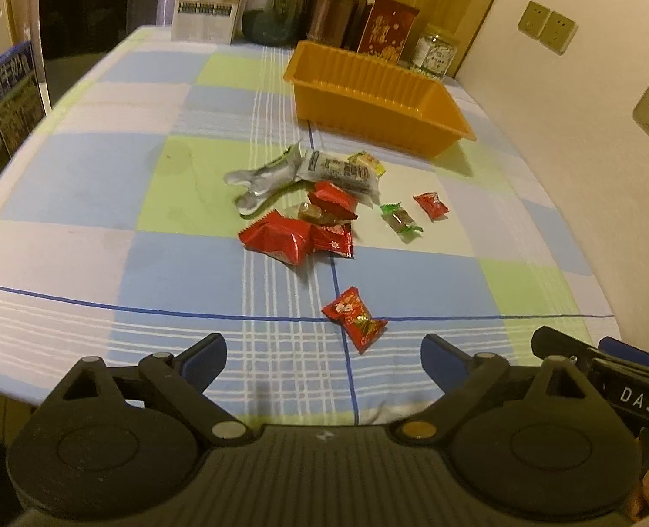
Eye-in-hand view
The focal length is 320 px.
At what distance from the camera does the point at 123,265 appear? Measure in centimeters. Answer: 22.4 cm.
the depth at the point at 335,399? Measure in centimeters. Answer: 21.3 cm.
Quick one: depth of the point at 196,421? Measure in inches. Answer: 2.4 in.
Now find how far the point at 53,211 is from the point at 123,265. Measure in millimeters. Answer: 109 mm.
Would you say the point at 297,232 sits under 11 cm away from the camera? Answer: No.
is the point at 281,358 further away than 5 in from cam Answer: Yes.
